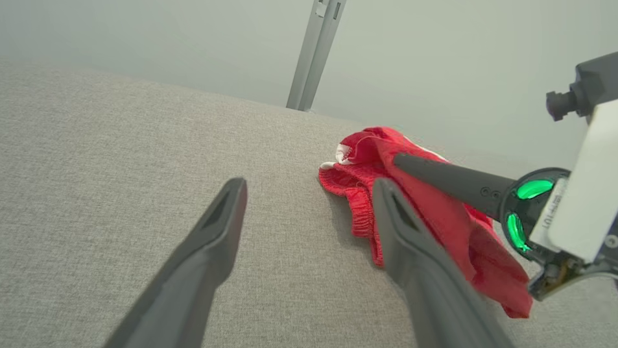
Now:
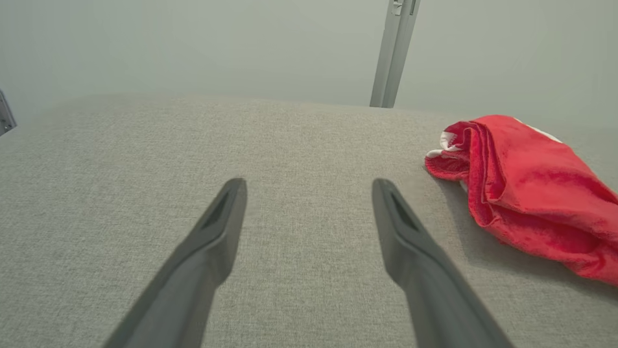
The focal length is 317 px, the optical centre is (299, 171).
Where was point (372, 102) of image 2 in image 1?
[289, 104]
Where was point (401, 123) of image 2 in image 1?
[305, 128]
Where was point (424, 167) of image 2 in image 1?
[317, 179]
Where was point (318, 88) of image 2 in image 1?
[234, 80]
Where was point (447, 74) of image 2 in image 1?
[363, 84]
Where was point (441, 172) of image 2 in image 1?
[332, 185]
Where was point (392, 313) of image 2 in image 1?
out of view
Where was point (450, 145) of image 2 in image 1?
[344, 158]
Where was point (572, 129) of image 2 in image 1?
[462, 151]
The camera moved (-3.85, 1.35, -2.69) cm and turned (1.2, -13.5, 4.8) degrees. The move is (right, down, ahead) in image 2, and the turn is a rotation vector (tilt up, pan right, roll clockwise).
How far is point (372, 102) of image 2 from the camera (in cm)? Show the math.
In image 1: (289, 104)
Lens distortion: small
Without the rotation = (289, 104) rotated by (-1.2, 13.5, -4.8) degrees = (359, 108)
Parallax in x = 359 - 372 = -13 px
Pixels from centre = 359 - 299 = 60 px
Depth = (focal length * move right - pixels from centre * move ahead) / parallax = (317 * (-3.85) - 60 * (-2.69)) / (-13) = (-1220.45 - (-161.4)) / (-13) = -1059.05 / (-13) = 81.5 cm
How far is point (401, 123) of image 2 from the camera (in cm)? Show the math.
In image 1: (305, 128)
Lens distortion: small
Without the rotation = (305, 128) rotated by (-1.2, 13.5, -4.8) degrees = (378, 130)
Parallax in x = 378 - 401 = -23 px
Pixels from centre = 378 - 299 = 79 px
Depth = (focal length * move right - pixels from centre * move ahead) / parallax = (317 * (-3.85) - 79 * (-2.69)) / (-23) = (-1220.45 - (-212.51)) / (-23) = -1007.94 / (-23) = 43.8 cm
